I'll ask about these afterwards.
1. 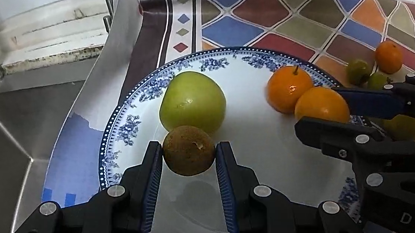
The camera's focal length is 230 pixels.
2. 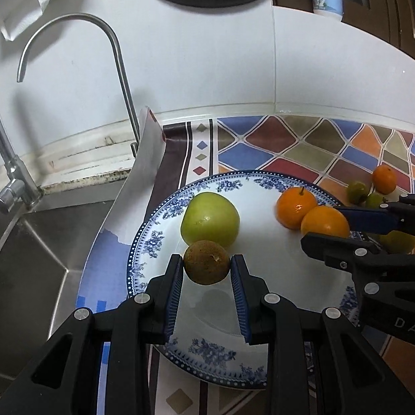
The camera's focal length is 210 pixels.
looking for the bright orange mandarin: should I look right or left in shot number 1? Right
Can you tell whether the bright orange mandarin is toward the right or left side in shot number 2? Right
